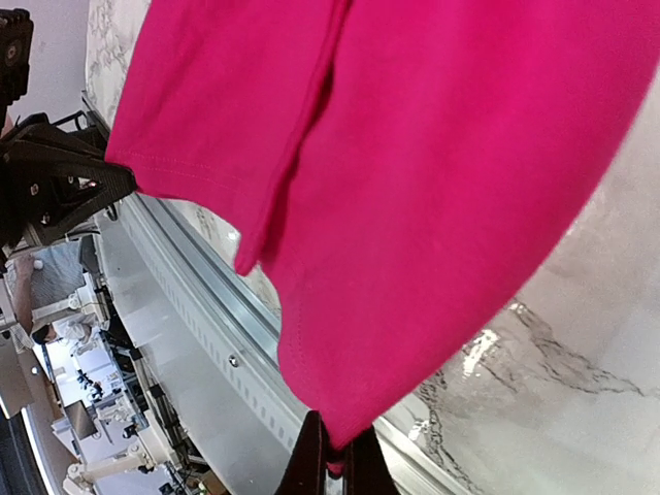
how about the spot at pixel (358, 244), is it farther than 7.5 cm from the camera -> Yep.
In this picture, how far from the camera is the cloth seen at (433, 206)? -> ~8.4 cm.
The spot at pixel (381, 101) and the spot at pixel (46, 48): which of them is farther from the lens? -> The spot at pixel (46, 48).
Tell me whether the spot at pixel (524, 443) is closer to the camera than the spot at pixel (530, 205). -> Nope.
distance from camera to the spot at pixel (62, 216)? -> ~17.7 cm.
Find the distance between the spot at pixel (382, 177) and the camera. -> ~9.8 cm.
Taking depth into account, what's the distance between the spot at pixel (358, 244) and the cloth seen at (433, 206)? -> ~3.1 cm.
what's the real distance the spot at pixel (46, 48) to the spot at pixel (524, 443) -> ~77.5 cm.
